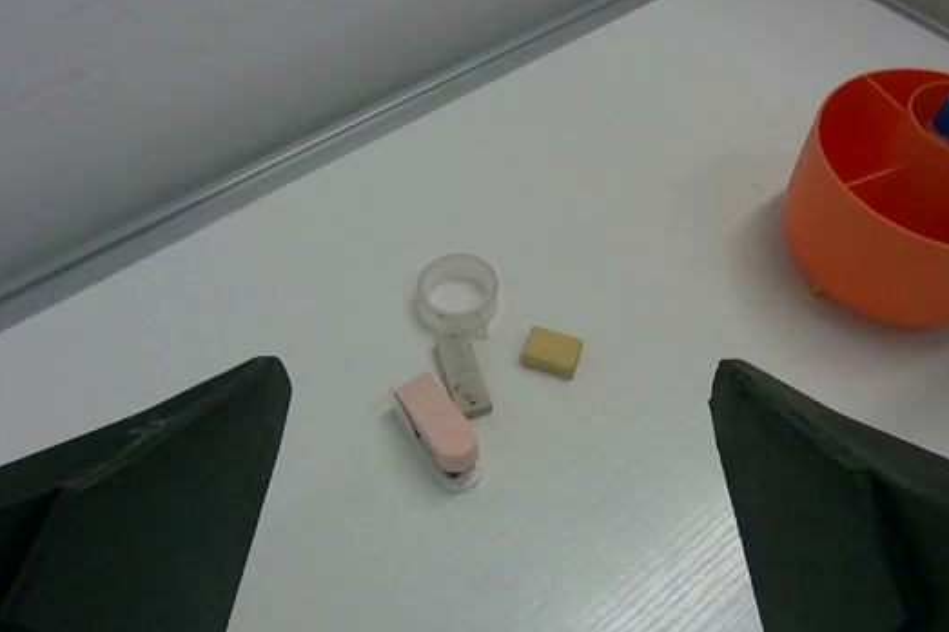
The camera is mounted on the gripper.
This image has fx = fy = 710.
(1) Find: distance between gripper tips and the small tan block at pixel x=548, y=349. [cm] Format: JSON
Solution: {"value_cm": 27.0}
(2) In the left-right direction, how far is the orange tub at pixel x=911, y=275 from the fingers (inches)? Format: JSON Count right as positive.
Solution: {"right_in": 8.6}
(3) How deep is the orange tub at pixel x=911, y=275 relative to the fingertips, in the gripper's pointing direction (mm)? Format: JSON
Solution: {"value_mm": 169}
